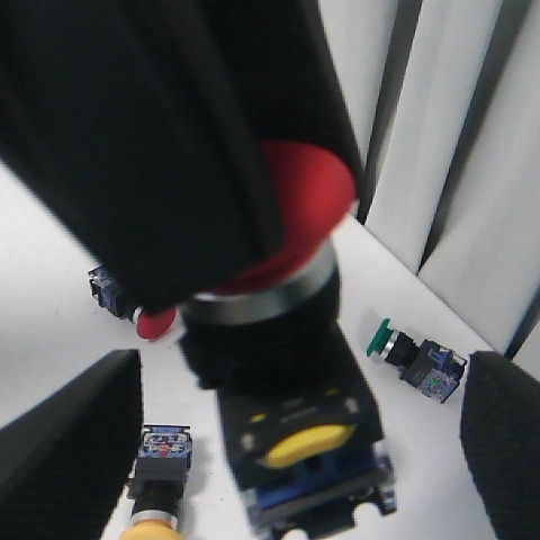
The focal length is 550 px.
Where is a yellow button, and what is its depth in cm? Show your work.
Location: (320, 439)
Edge pixels: (264, 459), (355, 426)
Size in the image = sqrt((355 - 264)^2 + (459 - 426)^2) = 97 px
Real size ≈ 2.2 cm
Distance from the camera = focal length * real size / size in the image = 550 * 2.2 / 97 = 12.5 cm
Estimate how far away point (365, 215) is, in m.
0.626
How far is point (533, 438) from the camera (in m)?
0.087
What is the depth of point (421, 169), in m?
0.501
